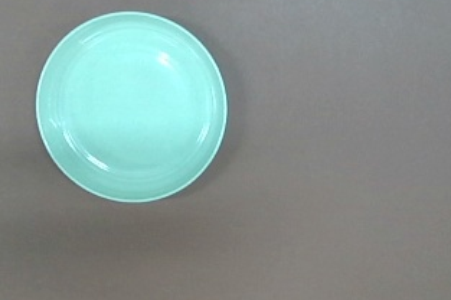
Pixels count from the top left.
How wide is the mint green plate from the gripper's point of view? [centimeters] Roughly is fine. 20 cm
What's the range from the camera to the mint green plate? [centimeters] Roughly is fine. 60 cm
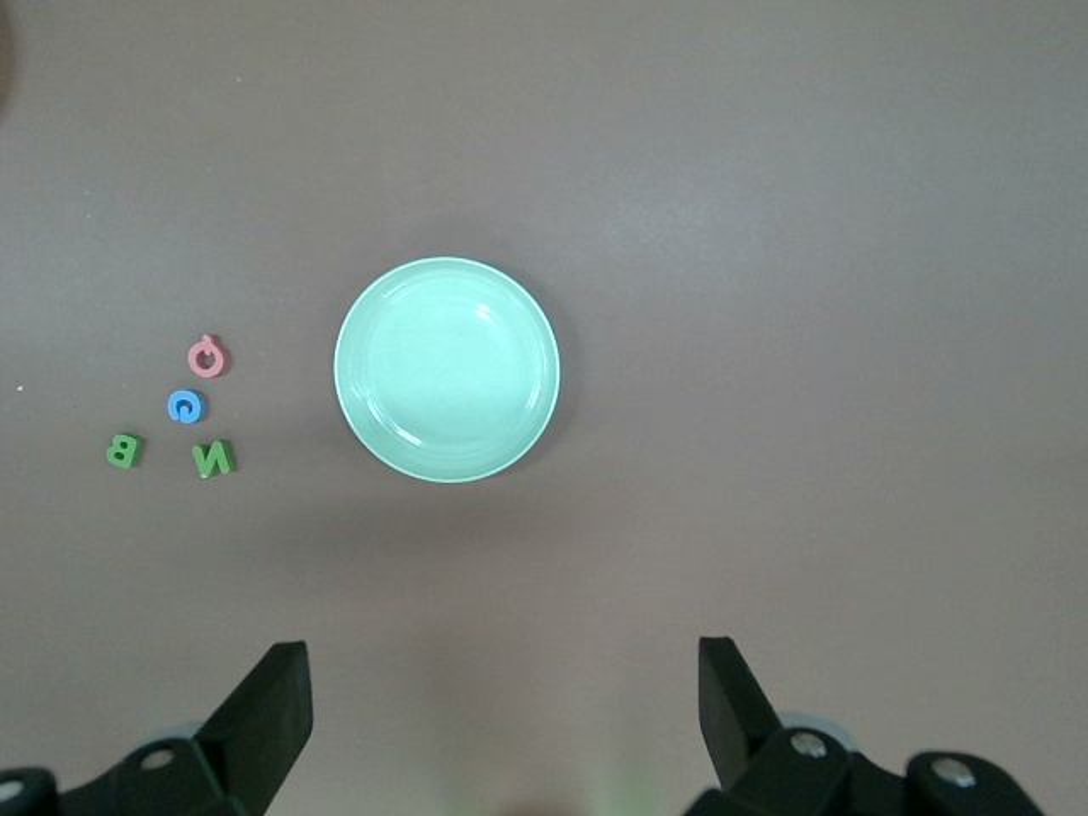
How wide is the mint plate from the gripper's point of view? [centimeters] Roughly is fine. 20 cm
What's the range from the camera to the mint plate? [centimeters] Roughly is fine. 60 cm
